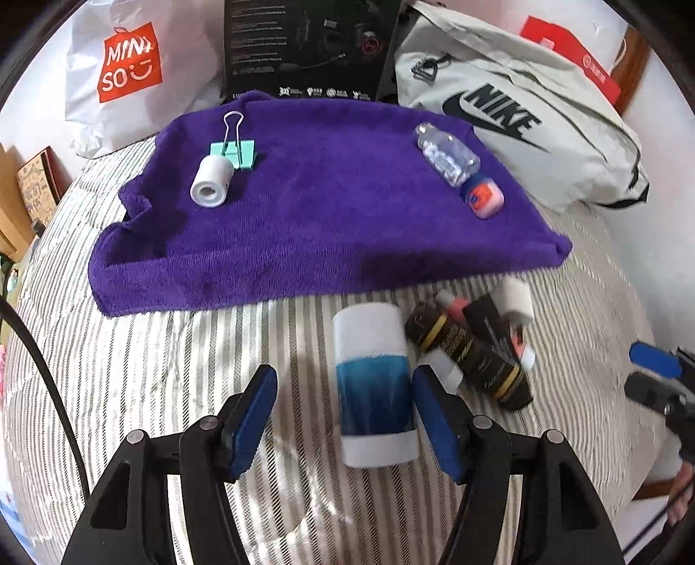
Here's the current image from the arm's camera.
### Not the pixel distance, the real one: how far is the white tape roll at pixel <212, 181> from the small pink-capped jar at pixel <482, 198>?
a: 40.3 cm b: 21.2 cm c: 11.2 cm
b

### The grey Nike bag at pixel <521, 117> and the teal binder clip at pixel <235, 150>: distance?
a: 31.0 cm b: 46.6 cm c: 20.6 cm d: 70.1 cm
a

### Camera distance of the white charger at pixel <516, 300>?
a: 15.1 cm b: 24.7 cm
a

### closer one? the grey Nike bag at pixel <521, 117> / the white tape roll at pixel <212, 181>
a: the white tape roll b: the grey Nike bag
a

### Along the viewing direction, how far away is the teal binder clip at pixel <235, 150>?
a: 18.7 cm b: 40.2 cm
a

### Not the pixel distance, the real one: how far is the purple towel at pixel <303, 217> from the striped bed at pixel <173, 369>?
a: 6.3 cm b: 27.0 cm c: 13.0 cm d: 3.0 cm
c

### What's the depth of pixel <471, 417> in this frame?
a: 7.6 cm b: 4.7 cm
a

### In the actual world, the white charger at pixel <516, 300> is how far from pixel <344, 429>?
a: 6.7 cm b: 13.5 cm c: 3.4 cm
b

